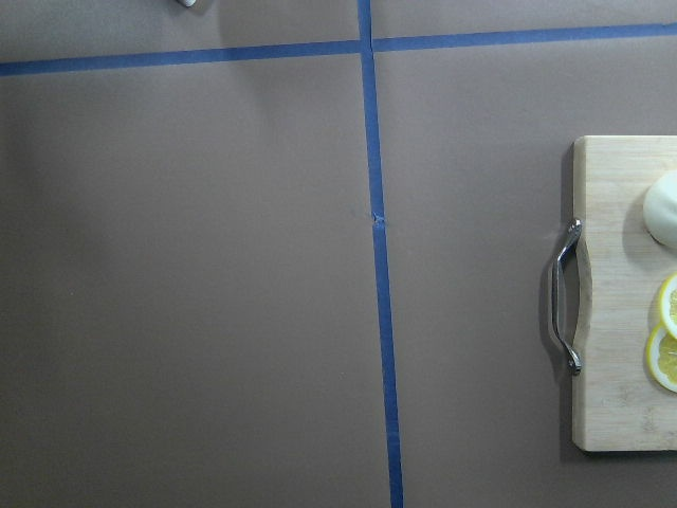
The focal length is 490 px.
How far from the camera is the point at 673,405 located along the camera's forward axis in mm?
368

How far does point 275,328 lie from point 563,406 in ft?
0.766

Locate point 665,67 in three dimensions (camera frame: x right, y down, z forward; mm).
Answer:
(254, -148, 380)

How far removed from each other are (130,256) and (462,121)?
27.7 cm

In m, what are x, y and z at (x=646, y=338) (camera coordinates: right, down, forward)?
(0.230, 0.061, 0.367)

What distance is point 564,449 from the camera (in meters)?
0.386

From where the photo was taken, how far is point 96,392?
382 millimetres

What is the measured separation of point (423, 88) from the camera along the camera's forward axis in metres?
0.379

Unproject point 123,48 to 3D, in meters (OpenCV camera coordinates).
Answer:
(-0.165, -0.160, 0.377)

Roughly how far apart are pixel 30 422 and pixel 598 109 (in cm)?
50.4

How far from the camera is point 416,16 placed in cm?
37.8

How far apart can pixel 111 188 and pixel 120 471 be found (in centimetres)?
22.0

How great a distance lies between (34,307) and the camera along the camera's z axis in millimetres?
380

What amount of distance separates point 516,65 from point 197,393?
355 mm

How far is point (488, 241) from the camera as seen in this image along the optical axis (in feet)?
1.255

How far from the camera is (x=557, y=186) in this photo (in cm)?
38.2

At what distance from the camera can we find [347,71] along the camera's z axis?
0.379 metres

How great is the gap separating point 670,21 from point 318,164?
29.5 cm
